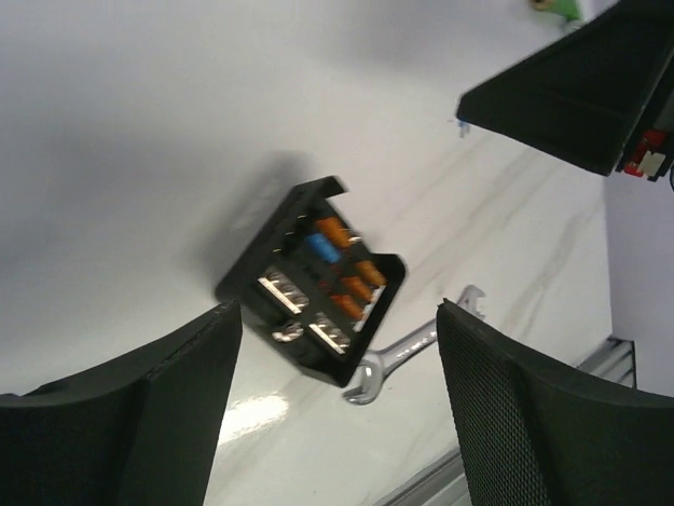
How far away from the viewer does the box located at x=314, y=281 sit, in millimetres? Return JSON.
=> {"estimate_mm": 228}
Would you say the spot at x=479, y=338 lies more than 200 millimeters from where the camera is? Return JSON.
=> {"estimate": false}
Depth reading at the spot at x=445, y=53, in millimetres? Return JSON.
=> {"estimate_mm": 356}
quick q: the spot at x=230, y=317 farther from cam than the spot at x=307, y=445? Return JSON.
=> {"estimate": false}
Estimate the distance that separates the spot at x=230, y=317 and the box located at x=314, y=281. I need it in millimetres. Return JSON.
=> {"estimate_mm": 92}
